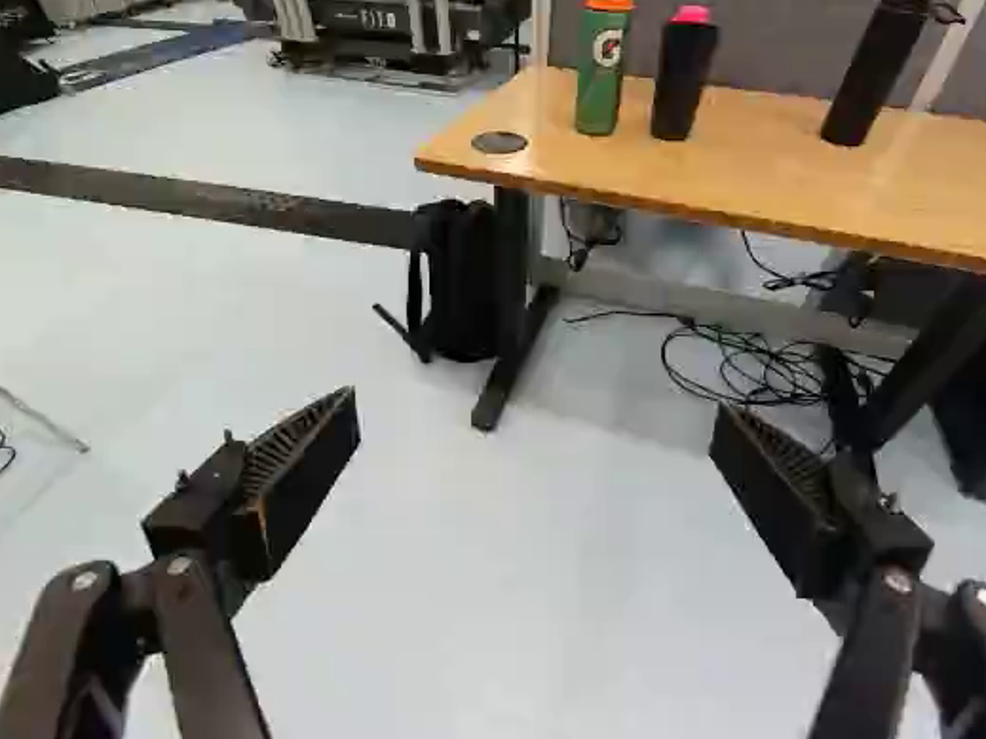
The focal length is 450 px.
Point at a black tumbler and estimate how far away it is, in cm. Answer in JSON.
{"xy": [681, 82], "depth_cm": 71.2}
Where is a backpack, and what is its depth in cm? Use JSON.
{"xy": [464, 284], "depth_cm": 119.2}
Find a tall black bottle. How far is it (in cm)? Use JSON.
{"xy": [874, 63], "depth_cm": 70.5}
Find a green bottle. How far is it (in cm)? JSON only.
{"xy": [601, 69], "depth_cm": 71.3}
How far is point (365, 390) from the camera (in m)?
1.241
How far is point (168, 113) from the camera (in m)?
2.805
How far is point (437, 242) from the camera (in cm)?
116.7
